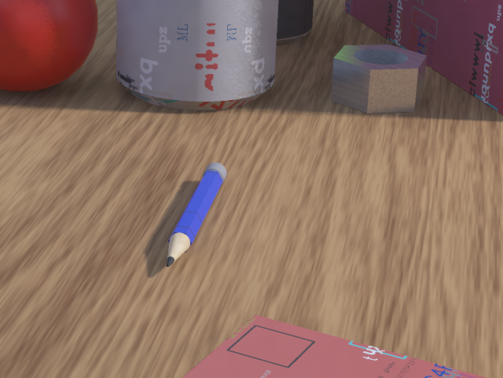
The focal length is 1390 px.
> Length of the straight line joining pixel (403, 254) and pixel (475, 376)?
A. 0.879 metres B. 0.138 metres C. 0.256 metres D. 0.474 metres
B. 0.138 metres
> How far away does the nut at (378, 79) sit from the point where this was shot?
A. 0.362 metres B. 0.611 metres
B. 0.611 metres
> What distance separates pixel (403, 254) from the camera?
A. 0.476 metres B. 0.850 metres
A. 0.476 metres
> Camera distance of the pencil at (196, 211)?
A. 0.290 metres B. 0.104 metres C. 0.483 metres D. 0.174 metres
C. 0.483 metres
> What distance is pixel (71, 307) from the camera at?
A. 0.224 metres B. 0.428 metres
B. 0.428 metres
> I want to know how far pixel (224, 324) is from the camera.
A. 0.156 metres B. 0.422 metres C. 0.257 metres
B. 0.422 metres
